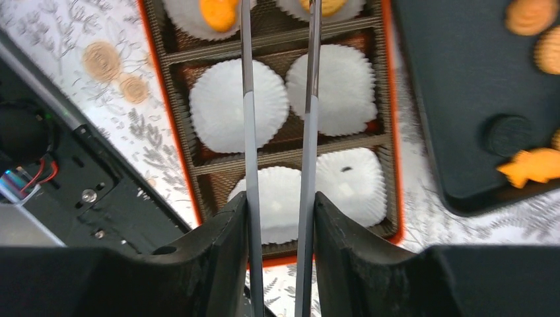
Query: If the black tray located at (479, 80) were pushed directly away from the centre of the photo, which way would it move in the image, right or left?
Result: right
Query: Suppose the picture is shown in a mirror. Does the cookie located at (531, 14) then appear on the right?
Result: no
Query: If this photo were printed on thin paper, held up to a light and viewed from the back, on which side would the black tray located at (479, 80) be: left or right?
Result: left
